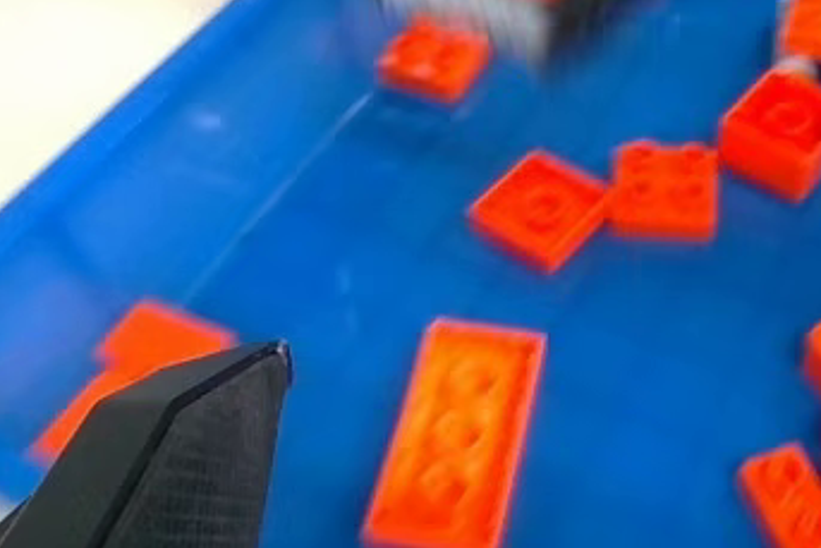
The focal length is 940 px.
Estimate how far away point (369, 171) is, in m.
0.30
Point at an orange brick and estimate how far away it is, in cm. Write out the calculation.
Location: (439, 508)
Endpoints: (396, 427), (517, 455)
Size in pixels = √((517 − 396)² + (455 − 427)²) = 124 px
Real size ≈ 3.0 cm
Distance = focal length × real size ÷ size in pixels = 940 × 3.0 ÷ 124 = 22.7 cm
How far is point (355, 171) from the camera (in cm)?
30.1
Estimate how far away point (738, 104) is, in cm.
28.3
